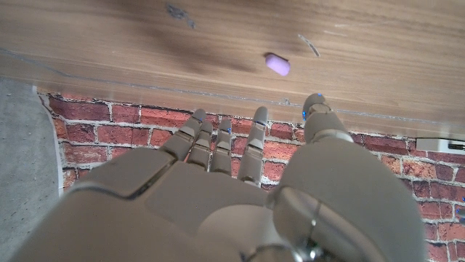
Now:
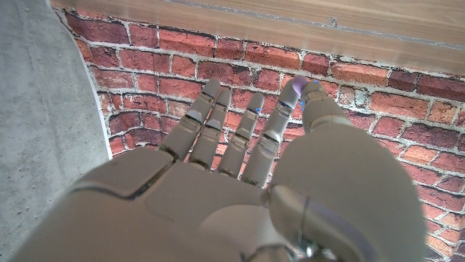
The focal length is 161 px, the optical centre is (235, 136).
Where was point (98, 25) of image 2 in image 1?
[81, 105]
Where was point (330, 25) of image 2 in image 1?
[285, 103]
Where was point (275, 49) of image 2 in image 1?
[246, 120]
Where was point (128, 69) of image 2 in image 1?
[103, 143]
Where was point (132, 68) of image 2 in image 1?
[108, 142]
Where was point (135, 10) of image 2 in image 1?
[121, 94]
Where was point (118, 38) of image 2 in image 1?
[98, 116]
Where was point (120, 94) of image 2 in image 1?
[90, 169]
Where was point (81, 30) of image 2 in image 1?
[61, 111]
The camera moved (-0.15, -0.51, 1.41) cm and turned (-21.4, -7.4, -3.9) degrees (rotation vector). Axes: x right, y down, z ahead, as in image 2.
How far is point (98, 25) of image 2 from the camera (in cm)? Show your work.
In image 1: (81, 105)
Lens distortion: small, but non-square pixels can throw off triangulation
Depth by eye ~ 52.1 cm
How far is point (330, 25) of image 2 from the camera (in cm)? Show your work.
In image 1: (285, 103)
Lens distortion: small, but non-square pixels can throw off triangulation
Depth by eye ~ 25.7 cm
